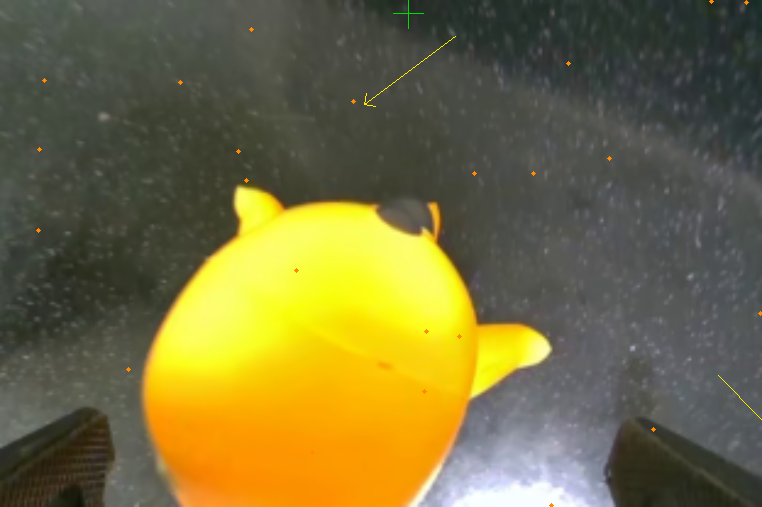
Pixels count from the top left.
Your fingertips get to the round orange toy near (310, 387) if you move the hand 3 mm to the left, 26 mm up and 6 mm back.
